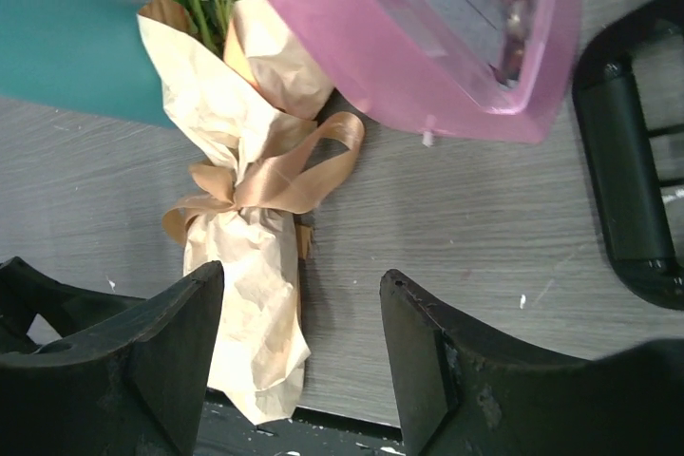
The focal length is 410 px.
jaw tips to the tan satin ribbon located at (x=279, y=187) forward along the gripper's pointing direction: 93 millimeters.
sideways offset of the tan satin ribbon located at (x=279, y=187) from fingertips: Left by 14 millimeters.
